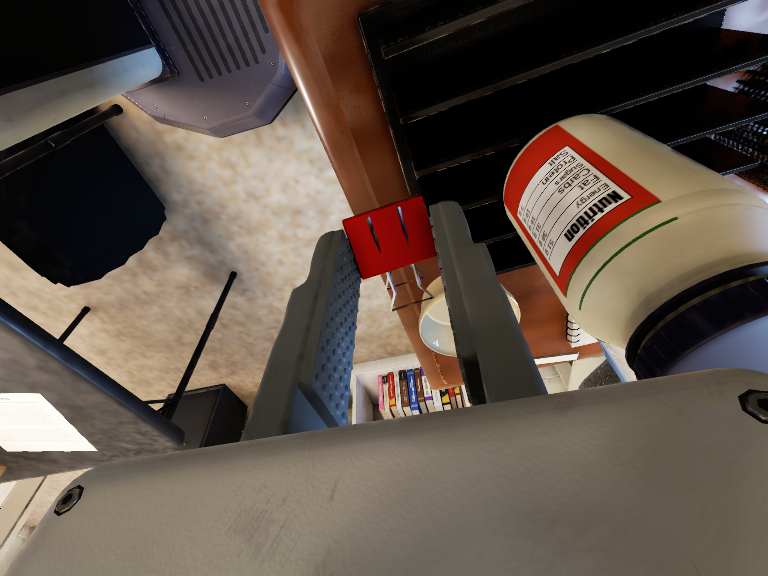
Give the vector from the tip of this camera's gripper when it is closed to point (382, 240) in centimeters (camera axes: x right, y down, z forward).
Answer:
(-0.4, 0.8, -1.2)

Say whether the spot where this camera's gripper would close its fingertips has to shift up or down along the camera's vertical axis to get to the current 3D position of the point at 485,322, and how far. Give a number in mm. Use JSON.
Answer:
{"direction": "down", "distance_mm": 33}

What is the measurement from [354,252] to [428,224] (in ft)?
0.099

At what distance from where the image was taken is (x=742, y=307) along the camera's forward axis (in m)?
0.085

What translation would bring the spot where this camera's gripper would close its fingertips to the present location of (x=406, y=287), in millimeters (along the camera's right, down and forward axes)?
(18, 26, 194)

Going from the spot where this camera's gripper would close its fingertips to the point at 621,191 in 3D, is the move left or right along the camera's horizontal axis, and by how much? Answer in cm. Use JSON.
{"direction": "right", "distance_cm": 7.8}

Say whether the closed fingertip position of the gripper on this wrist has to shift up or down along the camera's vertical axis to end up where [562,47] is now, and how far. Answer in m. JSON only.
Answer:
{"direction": "up", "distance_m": 0.088}

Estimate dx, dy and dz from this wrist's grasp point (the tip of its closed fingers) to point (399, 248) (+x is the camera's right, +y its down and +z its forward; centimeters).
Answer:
(0.2, 1.1, -1.2)

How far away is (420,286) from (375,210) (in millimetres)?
34

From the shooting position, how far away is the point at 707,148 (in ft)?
0.697

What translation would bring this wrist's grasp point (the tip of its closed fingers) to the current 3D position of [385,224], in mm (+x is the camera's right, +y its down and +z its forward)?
(-3, 2, -13)

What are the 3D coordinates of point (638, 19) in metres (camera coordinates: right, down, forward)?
(0.117, -0.123, 0.159)

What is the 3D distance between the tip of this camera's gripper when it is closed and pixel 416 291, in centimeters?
19.7

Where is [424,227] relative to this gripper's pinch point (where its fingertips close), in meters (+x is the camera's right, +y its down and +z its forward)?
(0.012, 0.003, -0.013)

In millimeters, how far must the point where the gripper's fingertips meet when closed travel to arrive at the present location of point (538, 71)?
99

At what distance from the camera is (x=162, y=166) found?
113.5cm

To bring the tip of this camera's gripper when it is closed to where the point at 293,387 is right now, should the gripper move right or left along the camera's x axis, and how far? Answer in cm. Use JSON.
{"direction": "left", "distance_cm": 2.3}

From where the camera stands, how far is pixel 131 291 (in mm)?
1479

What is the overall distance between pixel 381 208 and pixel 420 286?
0.034 m

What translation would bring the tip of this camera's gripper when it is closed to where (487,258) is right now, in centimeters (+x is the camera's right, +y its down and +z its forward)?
(2.3, 1.8, -5.4)
